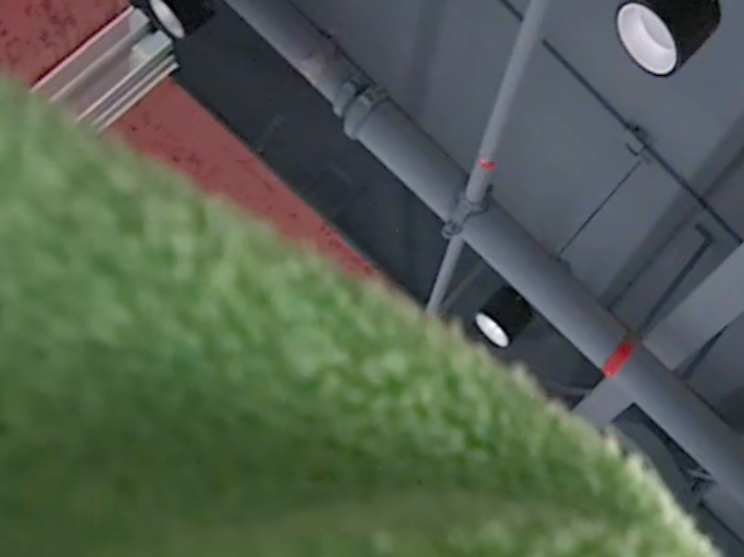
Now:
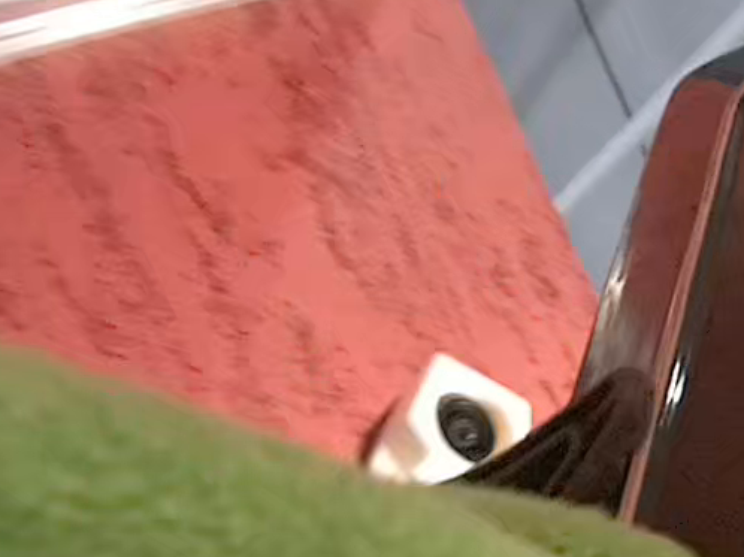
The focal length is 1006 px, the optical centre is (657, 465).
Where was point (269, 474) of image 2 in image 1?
moved
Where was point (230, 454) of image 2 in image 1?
moved
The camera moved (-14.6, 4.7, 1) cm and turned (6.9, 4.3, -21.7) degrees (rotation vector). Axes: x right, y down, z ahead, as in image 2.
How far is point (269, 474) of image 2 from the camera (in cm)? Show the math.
Same point in image 1: it moved, so can't triangulate
Depth by eye ≈ 6.4 cm
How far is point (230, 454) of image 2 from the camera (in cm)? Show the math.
Same point in image 1: it moved, so can't triangulate
Depth by eye ≈ 6.4 cm
